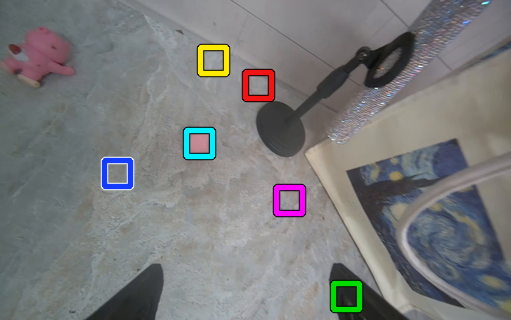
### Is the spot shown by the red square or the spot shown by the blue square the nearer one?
the spot shown by the blue square

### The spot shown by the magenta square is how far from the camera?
about 32.0 centimetres

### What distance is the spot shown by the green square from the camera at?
about 7.9 centimetres

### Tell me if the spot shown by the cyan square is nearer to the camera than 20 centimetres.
no

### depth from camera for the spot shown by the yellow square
about 34.6 centimetres

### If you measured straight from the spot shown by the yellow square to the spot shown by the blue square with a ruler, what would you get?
about 25.5 centimetres

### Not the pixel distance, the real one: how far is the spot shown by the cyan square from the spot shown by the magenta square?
about 18.2 centimetres

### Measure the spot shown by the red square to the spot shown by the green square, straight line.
about 37.3 centimetres

